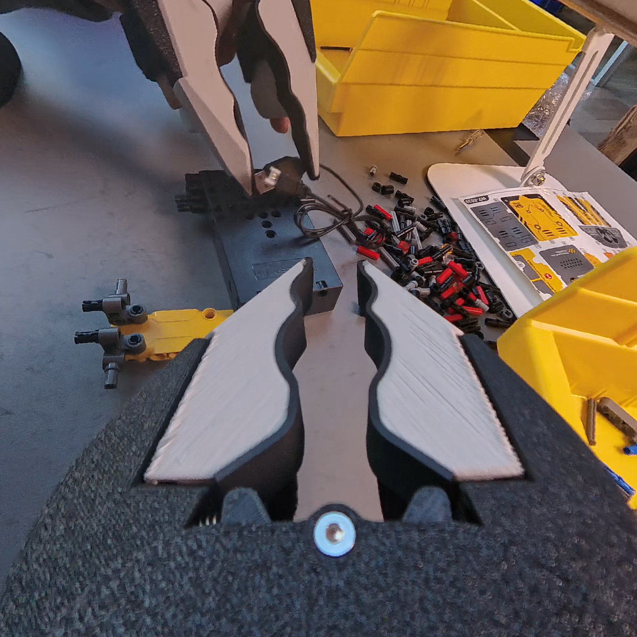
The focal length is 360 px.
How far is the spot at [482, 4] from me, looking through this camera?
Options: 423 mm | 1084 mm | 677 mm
423 mm
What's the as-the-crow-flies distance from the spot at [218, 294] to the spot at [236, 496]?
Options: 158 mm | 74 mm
158 mm
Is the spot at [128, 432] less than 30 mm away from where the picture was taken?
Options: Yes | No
No
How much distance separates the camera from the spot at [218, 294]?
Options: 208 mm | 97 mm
208 mm
